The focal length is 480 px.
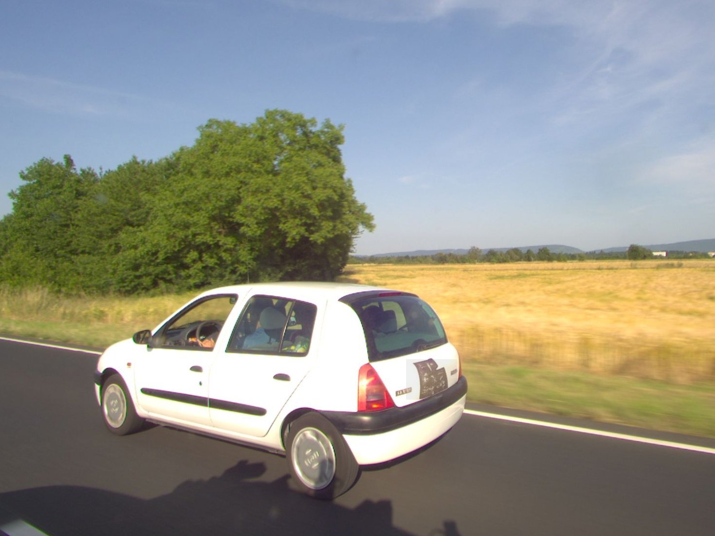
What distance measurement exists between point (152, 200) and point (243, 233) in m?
5.84

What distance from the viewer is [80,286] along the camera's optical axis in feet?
94.9

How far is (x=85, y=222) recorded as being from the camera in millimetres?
33684

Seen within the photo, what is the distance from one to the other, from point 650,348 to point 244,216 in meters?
22.6

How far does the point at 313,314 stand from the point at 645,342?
6.83 m

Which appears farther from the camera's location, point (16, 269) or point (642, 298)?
point (16, 269)

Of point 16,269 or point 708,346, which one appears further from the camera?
point 16,269

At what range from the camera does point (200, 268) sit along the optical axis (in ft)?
92.9

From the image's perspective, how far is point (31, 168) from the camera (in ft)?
132

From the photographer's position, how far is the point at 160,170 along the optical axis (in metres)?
35.4

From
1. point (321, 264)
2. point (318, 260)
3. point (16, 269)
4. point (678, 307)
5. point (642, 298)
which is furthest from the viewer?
point (321, 264)

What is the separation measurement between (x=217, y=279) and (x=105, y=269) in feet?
27.9

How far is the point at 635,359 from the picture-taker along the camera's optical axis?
7769 mm

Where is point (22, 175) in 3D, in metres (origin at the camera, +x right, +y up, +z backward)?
(-26.57, 7.11, -40.72)

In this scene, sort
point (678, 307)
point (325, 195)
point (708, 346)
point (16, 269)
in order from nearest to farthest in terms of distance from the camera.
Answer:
point (708, 346)
point (678, 307)
point (325, 195)
point (16, 269)

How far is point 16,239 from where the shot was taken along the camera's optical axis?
37.9m

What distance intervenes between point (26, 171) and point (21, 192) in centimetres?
279

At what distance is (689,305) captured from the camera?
17213 millimetres

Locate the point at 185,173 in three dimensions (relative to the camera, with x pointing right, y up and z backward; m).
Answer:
(-10.69, 5.71, -31.21)

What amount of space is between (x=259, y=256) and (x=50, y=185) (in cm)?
1934

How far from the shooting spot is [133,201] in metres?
33.7

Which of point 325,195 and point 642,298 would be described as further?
point 325,195

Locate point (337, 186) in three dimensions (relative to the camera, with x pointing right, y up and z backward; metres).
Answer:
(-0.99, 4.19, -25.78)
